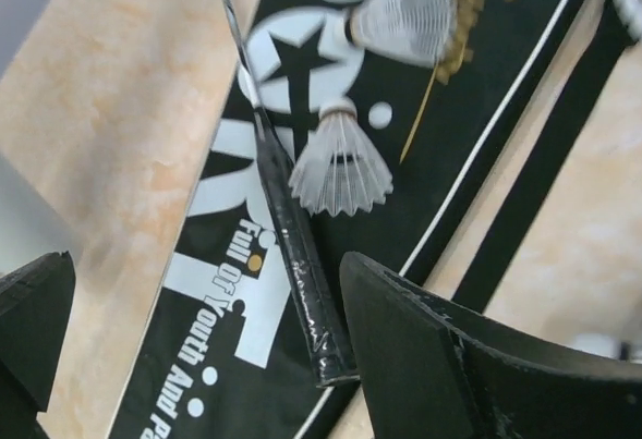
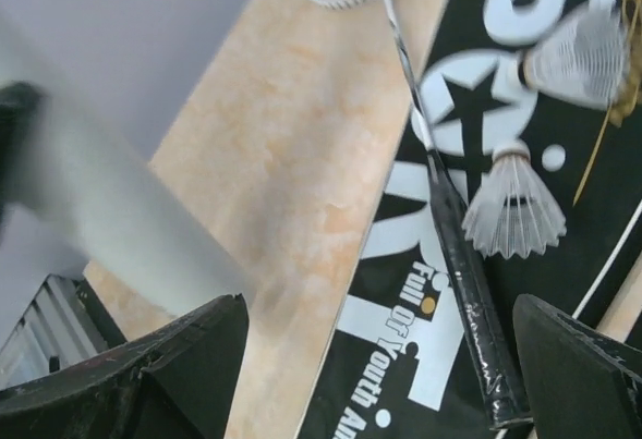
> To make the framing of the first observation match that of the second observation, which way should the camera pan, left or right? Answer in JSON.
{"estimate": "left"}
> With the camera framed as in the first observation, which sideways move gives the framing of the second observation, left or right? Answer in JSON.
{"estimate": "left"}
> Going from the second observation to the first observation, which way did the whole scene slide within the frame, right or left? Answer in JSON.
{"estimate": "left"}
